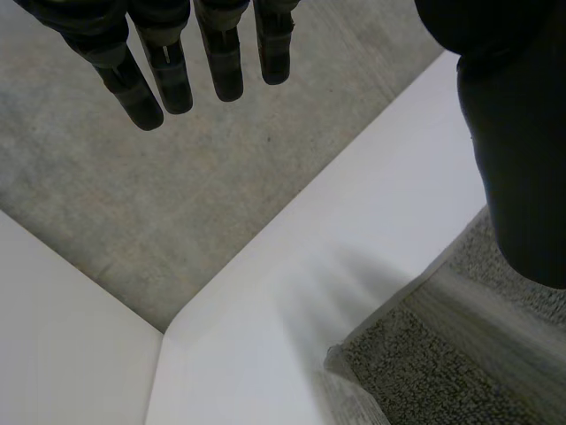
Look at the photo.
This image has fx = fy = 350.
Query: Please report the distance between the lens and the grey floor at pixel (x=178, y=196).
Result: about 55.9 cm
